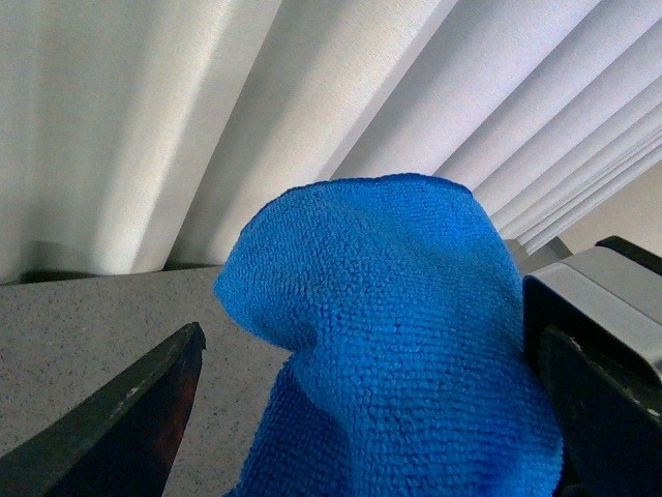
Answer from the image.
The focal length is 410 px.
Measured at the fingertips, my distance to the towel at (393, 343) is 0.9 cm.
